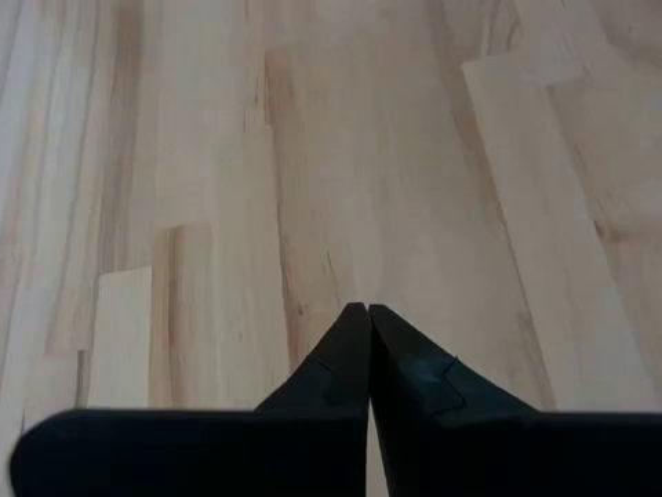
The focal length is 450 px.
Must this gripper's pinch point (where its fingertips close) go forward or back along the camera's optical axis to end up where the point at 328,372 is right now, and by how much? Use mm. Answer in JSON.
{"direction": "back", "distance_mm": 40}

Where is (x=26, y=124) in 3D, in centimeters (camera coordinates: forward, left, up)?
(38.7, 26.5, 10.7)

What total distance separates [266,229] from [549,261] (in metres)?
0.17

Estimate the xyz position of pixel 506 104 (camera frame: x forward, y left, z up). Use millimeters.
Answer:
(290, -115, 94)

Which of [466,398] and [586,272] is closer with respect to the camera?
[466,398]

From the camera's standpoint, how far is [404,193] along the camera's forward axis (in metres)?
0.28

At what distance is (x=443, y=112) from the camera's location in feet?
0.98

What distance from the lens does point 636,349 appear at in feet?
0.73

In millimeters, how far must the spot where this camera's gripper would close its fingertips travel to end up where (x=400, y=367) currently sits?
35

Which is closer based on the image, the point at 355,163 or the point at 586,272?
the point at 586,272

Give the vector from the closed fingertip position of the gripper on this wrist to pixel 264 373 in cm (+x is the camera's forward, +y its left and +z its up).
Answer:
(15.4, 5.0, -5.4)

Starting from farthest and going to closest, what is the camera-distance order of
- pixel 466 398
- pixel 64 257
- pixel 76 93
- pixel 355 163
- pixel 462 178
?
pixel 76 93 → pixel 64 257 → pixel 355 163 → pixel 462 178 → pixel 466 398

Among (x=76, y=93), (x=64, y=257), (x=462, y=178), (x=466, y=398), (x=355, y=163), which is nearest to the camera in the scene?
(x=466, y=398)

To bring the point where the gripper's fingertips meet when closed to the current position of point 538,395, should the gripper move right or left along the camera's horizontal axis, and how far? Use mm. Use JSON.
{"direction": "right", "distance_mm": 96}

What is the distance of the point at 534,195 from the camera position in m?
0.26

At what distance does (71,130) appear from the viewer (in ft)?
1.22

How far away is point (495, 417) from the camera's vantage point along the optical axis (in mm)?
57

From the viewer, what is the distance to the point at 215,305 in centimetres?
28.6

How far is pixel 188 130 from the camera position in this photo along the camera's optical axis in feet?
1.12

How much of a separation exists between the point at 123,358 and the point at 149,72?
0.24m

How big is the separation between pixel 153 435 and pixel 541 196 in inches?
10.66

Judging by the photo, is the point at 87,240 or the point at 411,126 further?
the point at 87,240

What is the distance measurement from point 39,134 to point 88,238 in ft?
0.41

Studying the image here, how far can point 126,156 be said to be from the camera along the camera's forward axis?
34.8 centimetres

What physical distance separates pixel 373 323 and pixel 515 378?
172 millimetres

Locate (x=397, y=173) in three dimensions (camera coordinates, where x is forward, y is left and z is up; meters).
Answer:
(0.290, -0.043, 0.049)

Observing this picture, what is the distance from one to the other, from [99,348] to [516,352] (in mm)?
259
